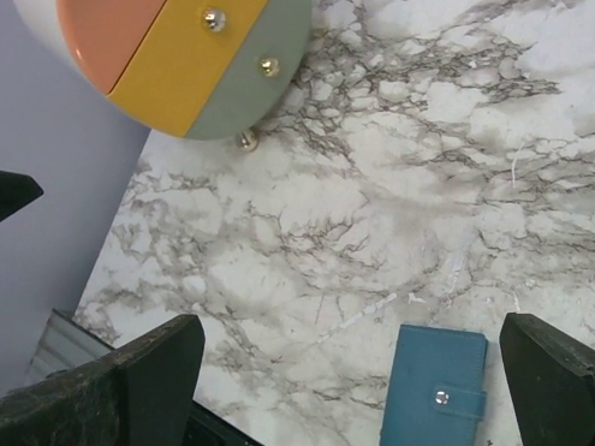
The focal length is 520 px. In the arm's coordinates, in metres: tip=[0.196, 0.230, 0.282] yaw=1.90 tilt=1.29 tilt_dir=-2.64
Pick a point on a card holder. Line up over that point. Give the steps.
Card holder: at (434, 410)
Going straight down, the gripper lands at: (559, 402)
Gap right in the picture: about -0.087 m
Gap up in the picture: about -0.002 m
Picture right, in the arm's axes = (cos(yaw), sin(yaw)) = (cos(1.90), sin(1.90)) = (-0.323, 0.946)
Picture up, in the arm's axes = (-sin(yaw), cos(yaw)) = (-0.946, -0.323)
Move = gap right * picture right + gap up * picture up = -0.087 * (-0.323, 0.946) + (-0.002) * (-0.946, -0.323) = (0.030, -0.082) m
New position = tip + move = (0.196, 0.230) + (0.030, -0.082) = (0.226, 0.148) m
Distance to move = sqrt(0.030^2 + (-0.082)^2) = 0.087 m
Already lined up (within 0.02 m)? 0.087 >= 0.02, so no
